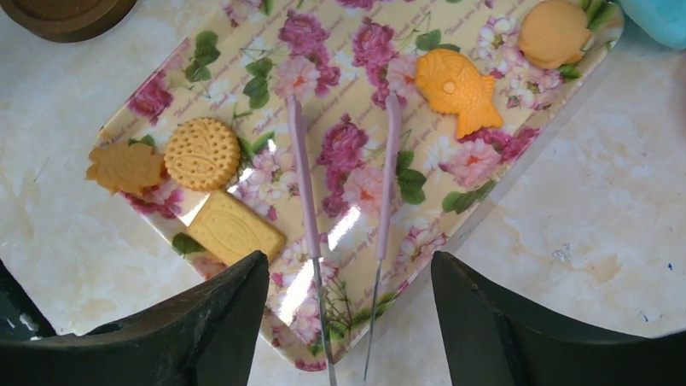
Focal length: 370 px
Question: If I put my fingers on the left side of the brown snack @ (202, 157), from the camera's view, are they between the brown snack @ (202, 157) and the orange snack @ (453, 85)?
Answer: No.

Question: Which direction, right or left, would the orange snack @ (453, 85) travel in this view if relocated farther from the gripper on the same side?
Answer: Right.

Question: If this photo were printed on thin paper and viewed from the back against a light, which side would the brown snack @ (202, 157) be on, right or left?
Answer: Right.

